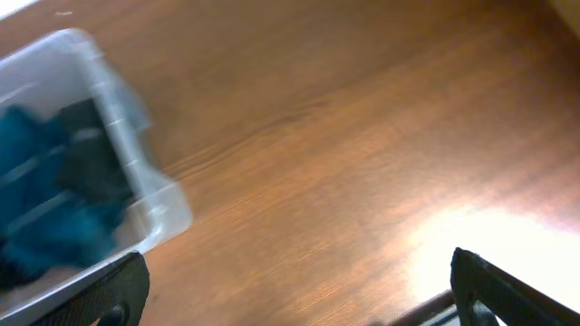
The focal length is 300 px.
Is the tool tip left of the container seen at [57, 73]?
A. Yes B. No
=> B
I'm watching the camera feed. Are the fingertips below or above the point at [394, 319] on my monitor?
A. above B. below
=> A
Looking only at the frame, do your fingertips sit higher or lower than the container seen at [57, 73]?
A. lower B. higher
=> A
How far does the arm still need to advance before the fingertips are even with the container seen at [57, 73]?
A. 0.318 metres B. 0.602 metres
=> A
